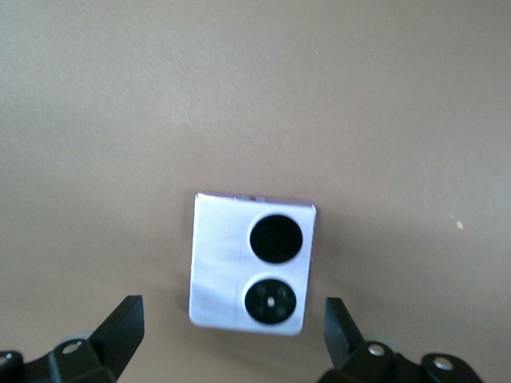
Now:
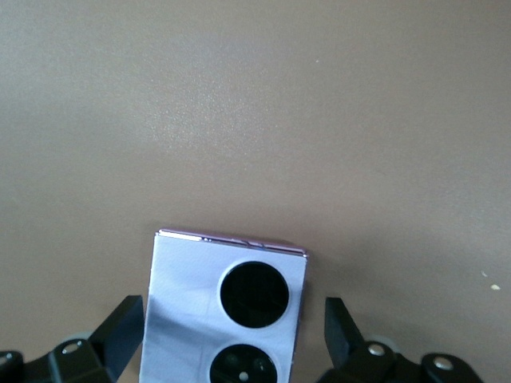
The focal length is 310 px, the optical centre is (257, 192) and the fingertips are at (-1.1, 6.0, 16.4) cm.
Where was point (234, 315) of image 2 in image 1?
[261, 255]
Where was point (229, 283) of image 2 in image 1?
[256, 231]
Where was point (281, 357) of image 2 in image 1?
[299, 286]
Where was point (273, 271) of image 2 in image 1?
[289, 221]
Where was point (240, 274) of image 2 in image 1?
[264, 223]
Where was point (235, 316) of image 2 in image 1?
[262, 255]
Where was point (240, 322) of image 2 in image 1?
[266, 259]
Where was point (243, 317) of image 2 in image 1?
[268, 256]
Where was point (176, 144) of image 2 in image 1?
[205, 125]
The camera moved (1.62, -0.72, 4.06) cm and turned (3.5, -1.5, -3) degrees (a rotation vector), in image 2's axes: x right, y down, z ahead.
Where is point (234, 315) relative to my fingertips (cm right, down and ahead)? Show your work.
Same point in image 1: (261, 255)
Lens distortion: small
Without the rotation = (261, 255) rotated by (-3.5, 1.5, 3) degrees = (265, 275)
Parallax in y = 275 - 315 = -40 px
Pixels from centre = 275 - 192 = 83 px
Depth = (focal length * move down - pixels from centre * move ahead) / parallax = (310 * (-0.72) - 83 * 4.06) / (-40) = (-223.2 - 336.98) / (-40) = -560.18 / (-40) = 14.0 cm
Right of the camera = (x - centre x) * depth / focal length = (234 - 257) * 14.0 / 310 = -1.0 cm
Down from the camera = (y - centre y) * depth / focal length = (315 - 192) * 14.0 / 310 = 5.6 cm
From the fingertips = (right, down, depth) - fingertips = (-1.0, 5.6, 14.0) - (-1.1, 6.0, 16.4) = (0.1, -0.4, -2.4) cm
Would closing now pinch that exact spot? yes
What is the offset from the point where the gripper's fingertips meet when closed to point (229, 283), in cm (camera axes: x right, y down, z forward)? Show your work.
Same point in image 1: (256, 231)
Lens distortion: small
Without the rotation = (256, 231) rotated by (-3.5, 1.5, 3) degrees = (262, 251)
Parallax in x = 262 - 229 = 33 px
Pixels from centre = 262 - 257 = 5 px
Depth = (focal length * move right - pixels from centre * move ahead) / parallax = (310 * 1.62 - 5 * 4.06) / 33 = (502.2 - 20.3) / 33 = 481.9 / 33 = 14.6 cm
Right of the camera = (x - centre x) * depth / focal length = (229 - 257) * 14.6 / 310 = -1.3 cm
Down from the camera = (y - centre y) * depth / focal length = (283 - 192) * 14.6 / 310 = 4.3 cm
From the fingertips = (right, down, depth) - fingertips = (-1.3, 4.3, 14.6) - (-1.1, 6.0, 16.4) = (-0.2, -1.7, -1.8) cm
Would closing now pinch that exact spot? no
